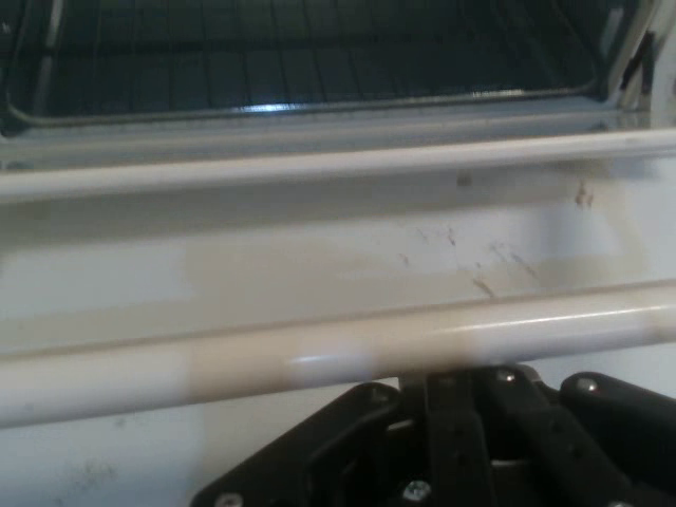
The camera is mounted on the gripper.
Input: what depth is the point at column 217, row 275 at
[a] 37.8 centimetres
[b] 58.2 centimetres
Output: [a] 37.8 centimetres
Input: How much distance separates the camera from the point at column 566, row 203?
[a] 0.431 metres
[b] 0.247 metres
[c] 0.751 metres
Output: [a] 0.431 metres
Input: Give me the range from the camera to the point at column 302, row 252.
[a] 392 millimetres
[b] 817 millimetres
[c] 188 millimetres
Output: [a] 392 millimetres
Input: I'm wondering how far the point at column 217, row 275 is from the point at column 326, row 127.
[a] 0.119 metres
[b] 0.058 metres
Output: [a] 0.119 metres
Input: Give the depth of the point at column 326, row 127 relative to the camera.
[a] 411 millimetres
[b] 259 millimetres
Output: [a] 411 millimetres
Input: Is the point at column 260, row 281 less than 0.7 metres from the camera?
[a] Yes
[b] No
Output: [a] Yes
